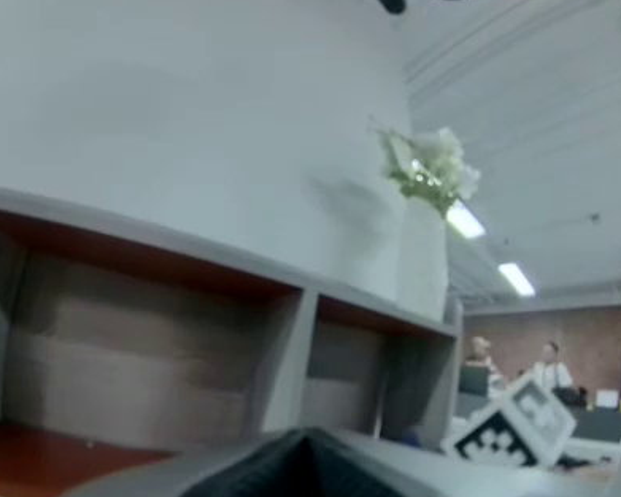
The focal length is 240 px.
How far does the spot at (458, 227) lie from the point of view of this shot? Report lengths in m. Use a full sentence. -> The z-distance from the camera to the spot at (458, 227) is 1.946 m.
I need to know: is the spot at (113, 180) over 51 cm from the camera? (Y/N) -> N
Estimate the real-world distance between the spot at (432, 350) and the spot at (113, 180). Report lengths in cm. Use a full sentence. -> As the crow flies, the spot at (432, 350) to the spot at (113, 180) is 48.5 cm.
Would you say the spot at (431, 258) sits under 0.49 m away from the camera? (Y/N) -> Y
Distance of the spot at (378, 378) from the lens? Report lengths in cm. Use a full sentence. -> In this image, the depth of the spot at (378, 378) is roughly 36.4 cm.
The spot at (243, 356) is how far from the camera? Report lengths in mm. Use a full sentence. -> The camera is separated from the spot at (243, 356) by 258 mm.
